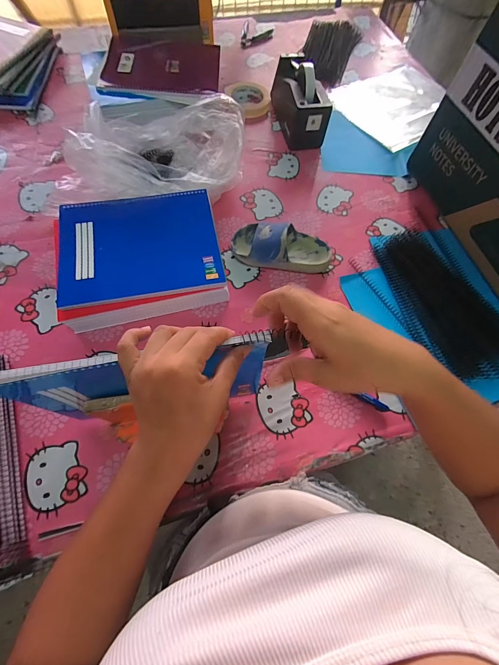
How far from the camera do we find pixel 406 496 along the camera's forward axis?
119.0 cm

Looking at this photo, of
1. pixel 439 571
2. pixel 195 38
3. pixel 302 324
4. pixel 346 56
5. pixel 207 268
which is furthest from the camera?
pixel 346 56

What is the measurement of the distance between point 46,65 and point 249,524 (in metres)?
1.080

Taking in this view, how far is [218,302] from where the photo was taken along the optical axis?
522mm

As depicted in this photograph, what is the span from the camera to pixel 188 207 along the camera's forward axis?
0.545m

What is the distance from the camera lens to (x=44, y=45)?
76.7cm

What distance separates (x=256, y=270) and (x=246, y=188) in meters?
0.207

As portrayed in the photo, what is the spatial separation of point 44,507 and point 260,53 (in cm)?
115.4

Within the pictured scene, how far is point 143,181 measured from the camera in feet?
1.831

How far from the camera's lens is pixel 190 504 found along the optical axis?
40.7cm

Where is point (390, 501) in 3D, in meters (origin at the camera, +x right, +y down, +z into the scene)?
(0.552, 0.665, 1.215)

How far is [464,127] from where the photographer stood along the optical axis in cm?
55.1

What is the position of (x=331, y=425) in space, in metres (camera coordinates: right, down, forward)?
(0.121, 0.137, 0.454)

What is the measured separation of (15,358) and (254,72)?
0.917 metres

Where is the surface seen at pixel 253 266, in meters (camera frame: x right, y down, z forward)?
(0.006, -0.119, 0.561)

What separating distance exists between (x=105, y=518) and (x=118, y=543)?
0.069ft

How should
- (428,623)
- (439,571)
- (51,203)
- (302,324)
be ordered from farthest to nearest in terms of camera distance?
(51,203) → (302,324) → (439,571) → (428,623)

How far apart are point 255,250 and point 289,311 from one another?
0.322 m

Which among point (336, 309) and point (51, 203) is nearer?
point (336, 309)

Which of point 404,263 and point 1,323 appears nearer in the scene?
point 1,323

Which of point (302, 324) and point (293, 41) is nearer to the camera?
point (302, 324)

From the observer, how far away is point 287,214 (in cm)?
62.6

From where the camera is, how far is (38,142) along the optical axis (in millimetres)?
664
